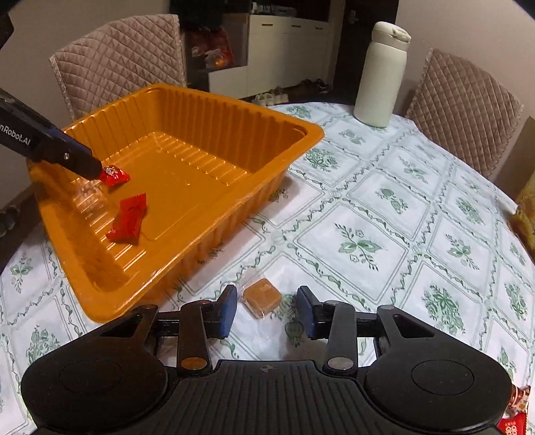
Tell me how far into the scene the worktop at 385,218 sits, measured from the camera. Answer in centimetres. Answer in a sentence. The worktop at 385,218 sits 22.8 cm from the camera.
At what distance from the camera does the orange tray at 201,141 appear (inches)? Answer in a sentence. The orange tray at 201,141 lies at roughly 10.9 in from the camera.
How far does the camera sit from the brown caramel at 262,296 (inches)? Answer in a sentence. The brown caramel at 262,296 sits 6.4 in from the camera.
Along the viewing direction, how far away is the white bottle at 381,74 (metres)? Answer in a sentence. The distance between the lens and the white bottle at 381,74 is 0.305 m.
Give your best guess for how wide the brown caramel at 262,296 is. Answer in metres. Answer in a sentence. The estimated width of the brown caramel at 262,296 is 0.023 m.
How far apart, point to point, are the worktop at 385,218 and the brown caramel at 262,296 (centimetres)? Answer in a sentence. The 3D distance between the worktop at 385,218 and the brown caramel at 262,296 comes to 14.8 cm.
